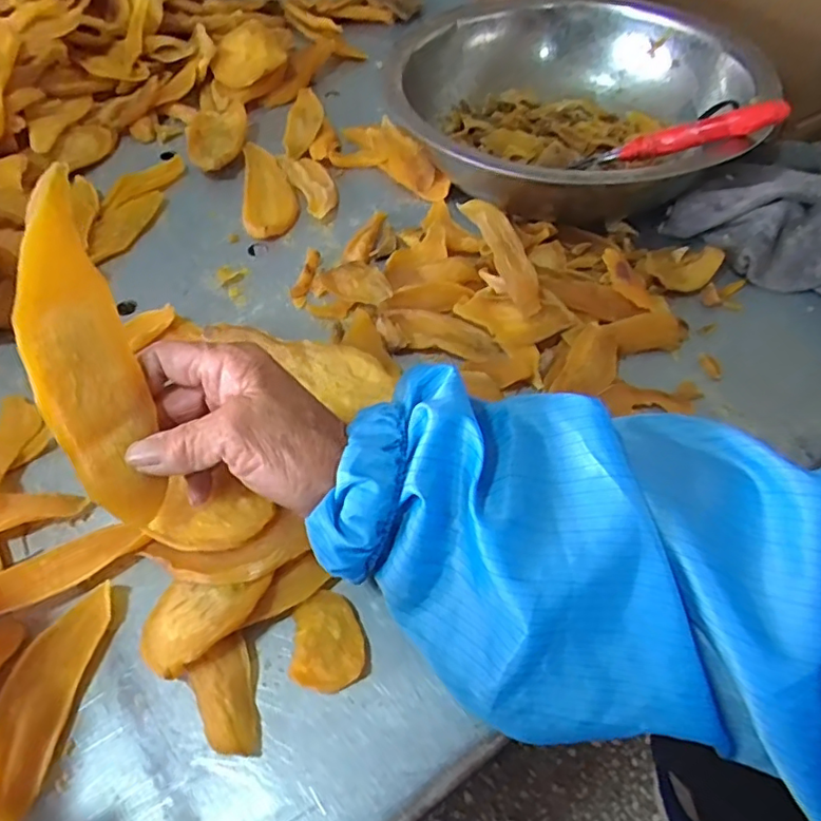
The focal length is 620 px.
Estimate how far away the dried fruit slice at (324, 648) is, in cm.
29.8
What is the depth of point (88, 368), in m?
0.262
